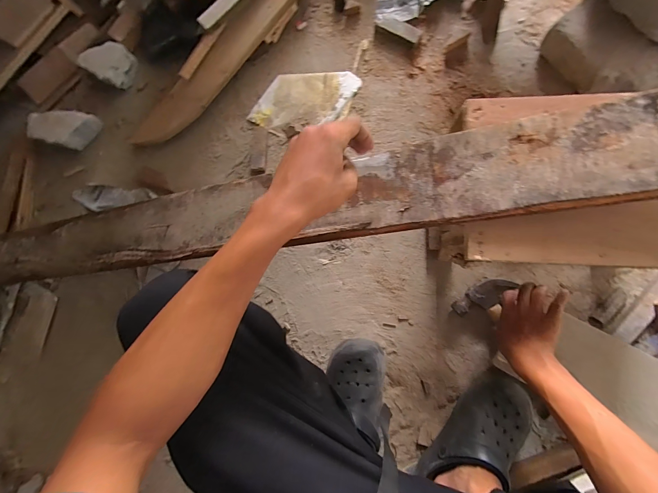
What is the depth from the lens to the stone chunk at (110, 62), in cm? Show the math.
Edge pixels: (79, 54), (133, 81)
True size parallel to the image plane ≈ 14.4 cm
Size in pixels = √((133 − 79)² + (81 − 54)²) = 60 px
Focal length ≈ 290 px
Depth = focal length × true size ÷ size in pixels = 290 × 14.4 ÷ 60 = 69.6 cm
